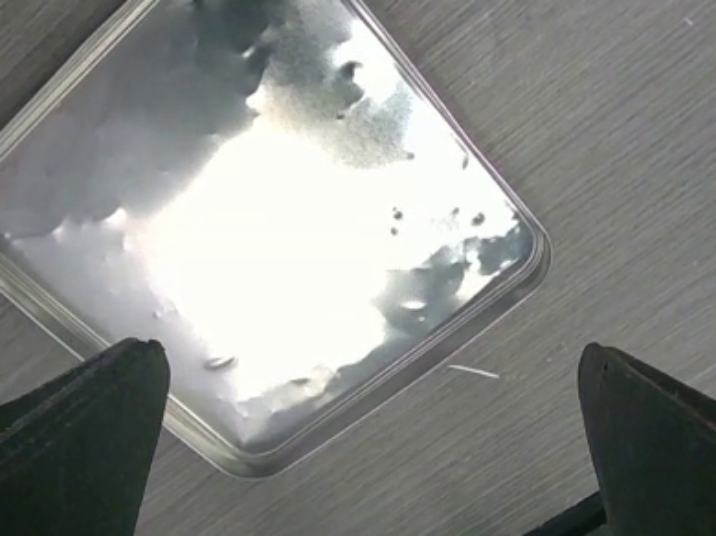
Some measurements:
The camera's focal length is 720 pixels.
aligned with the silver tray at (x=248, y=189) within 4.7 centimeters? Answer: no
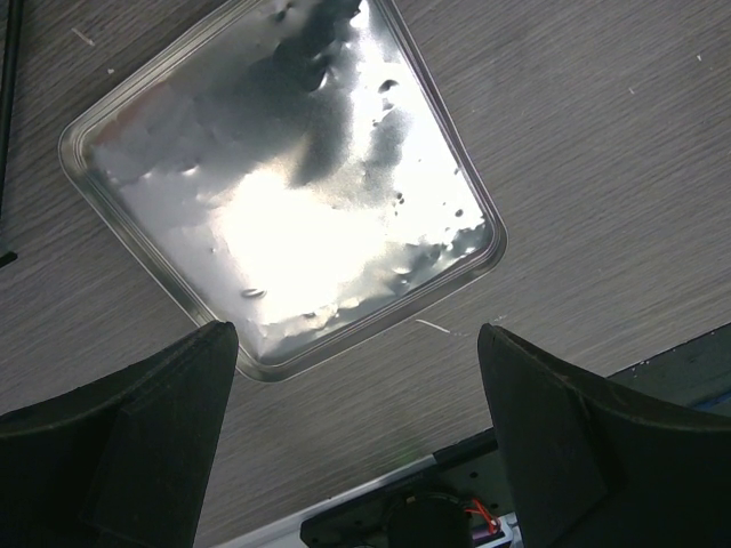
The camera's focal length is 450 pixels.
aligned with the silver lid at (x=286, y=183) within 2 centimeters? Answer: no
